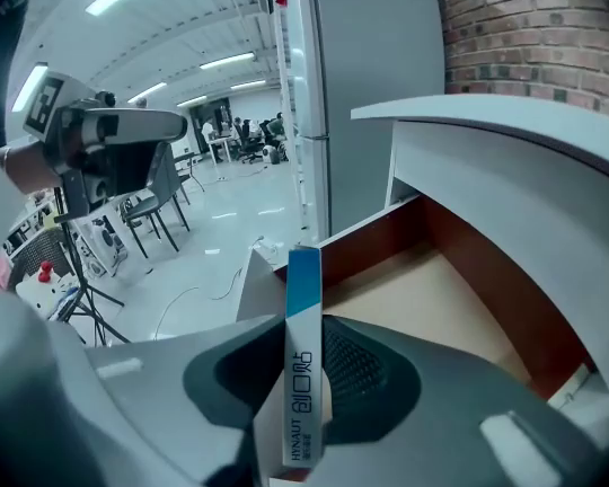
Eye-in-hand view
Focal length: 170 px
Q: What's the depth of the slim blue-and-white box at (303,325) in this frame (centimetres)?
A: 9.9 centimetres.
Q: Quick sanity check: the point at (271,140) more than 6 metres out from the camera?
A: No.
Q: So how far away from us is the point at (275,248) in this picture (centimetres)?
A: 116.9 centimetres.
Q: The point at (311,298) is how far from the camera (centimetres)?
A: 10.3 centimetres.
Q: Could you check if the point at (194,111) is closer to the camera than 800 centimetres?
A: Yes.
